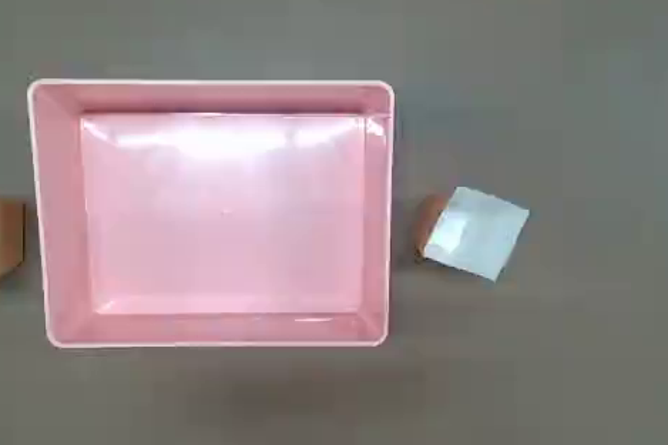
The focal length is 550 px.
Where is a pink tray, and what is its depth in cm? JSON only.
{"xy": [210, 211], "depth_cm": 59.6}
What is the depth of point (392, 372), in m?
0.637
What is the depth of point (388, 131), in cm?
49.2
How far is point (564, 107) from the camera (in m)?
0.587
